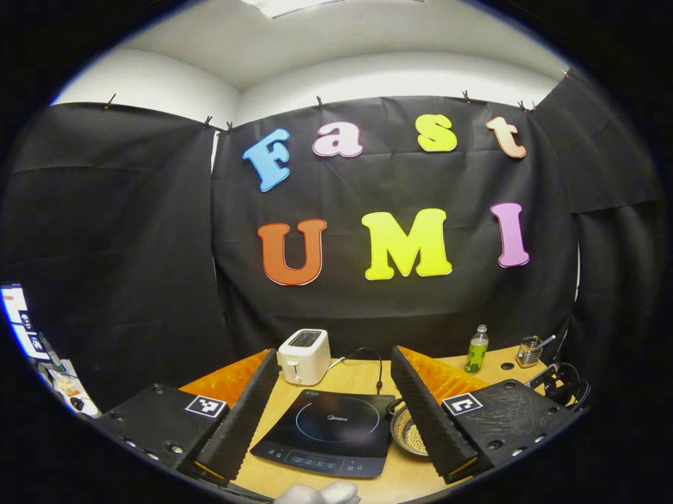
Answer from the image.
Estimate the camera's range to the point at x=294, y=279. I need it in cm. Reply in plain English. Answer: Relative to the camera, the point at x=294, y=279 sits at a depth of 91.2 cm.
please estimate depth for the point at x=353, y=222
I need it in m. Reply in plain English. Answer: The point at x=353, y=222 has a depth from the camera of 0.883 m.
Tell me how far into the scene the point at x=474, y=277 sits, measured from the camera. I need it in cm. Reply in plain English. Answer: In this image, the depth of the point at x=474, y=277 is roughly 74.9 cm.
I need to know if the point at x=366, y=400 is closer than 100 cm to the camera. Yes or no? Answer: Yes.
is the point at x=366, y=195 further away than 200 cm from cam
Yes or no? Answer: No.
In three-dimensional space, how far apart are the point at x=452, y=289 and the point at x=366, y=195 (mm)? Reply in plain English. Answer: Going straight from the point at x=452, y=289 to the point at x=366, y=195 covers 544 mm.
